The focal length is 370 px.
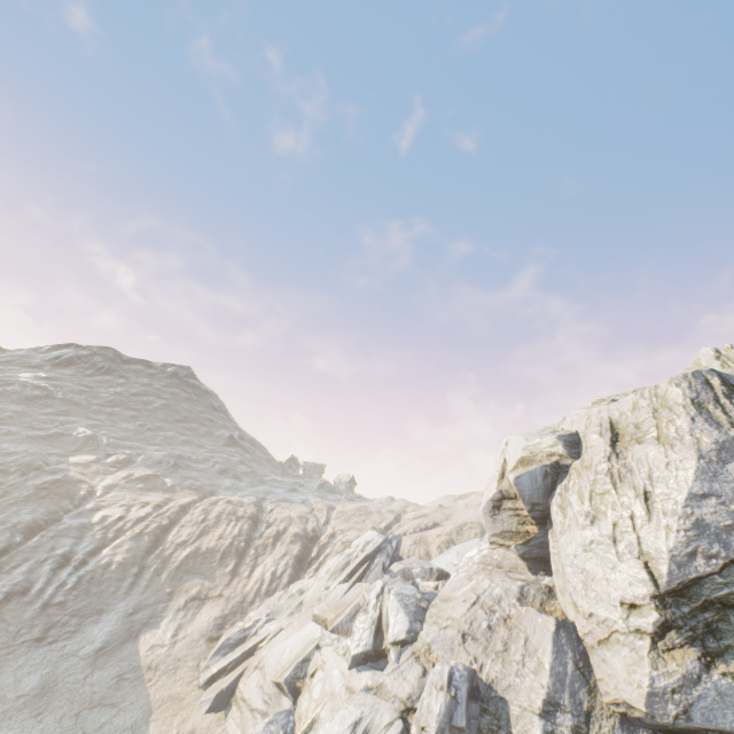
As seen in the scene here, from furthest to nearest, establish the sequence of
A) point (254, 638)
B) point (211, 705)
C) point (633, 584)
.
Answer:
point (254, 638)
point (211, 705)
point (633, 584)

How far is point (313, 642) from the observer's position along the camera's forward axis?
81.2ft

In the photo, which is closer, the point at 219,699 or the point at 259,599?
the point at 219,699

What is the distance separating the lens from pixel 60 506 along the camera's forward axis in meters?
41.1

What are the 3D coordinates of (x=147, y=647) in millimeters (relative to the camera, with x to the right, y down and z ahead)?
(-16588, 21179, 27719)

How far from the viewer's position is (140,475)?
54.5 meters

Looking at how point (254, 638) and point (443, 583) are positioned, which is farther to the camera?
point (254, 638)

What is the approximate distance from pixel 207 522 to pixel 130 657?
1874 centimetres

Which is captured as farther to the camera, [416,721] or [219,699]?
[219,699]

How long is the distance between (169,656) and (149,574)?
32.4 ft

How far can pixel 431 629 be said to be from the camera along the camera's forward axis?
842 inches

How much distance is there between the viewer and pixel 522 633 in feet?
61.1

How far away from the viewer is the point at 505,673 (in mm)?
17578

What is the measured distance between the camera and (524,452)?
24.8m

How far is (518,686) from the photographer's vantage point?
656 inches

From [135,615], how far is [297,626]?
14446mm

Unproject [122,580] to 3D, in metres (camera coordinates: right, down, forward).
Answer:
(-22.10, 19.31, 33.12)

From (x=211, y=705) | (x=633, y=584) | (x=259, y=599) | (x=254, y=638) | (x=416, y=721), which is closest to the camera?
(x=633, y=584)

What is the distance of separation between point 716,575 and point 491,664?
10785 millimetres

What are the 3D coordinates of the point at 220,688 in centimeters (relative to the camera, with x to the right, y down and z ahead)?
(-967, 2127, 2427)

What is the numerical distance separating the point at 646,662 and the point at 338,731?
1388 centimetres

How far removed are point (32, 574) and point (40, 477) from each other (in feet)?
63.0

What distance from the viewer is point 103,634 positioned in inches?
1091
